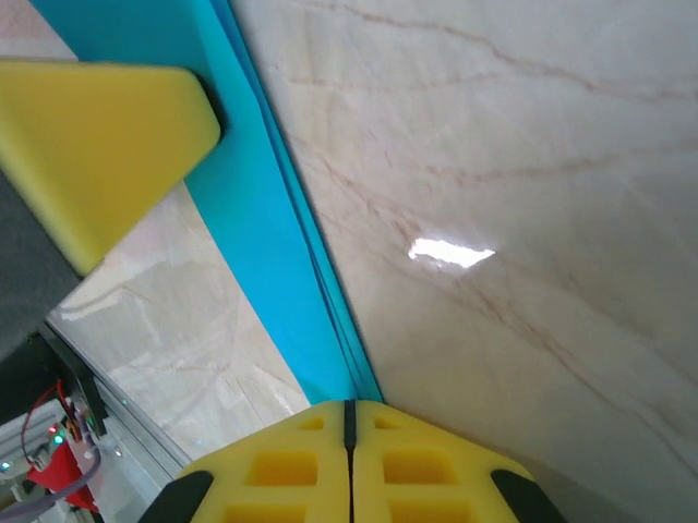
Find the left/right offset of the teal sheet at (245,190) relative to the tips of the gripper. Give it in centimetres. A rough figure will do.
left 2

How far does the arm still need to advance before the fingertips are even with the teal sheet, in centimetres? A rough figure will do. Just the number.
2

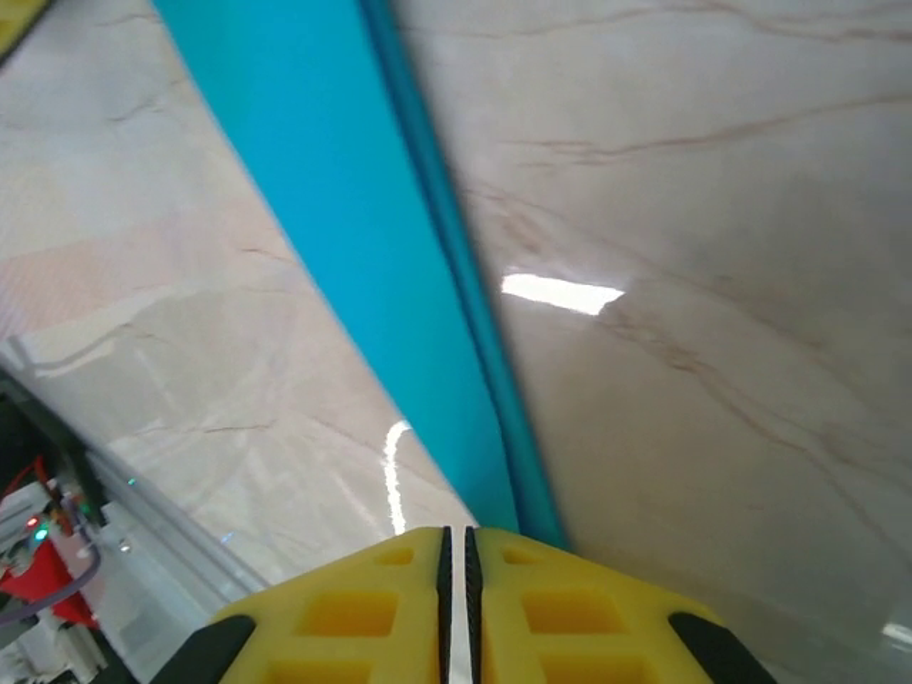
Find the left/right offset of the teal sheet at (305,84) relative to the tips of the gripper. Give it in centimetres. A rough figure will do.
left 2

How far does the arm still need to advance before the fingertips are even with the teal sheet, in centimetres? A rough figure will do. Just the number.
2

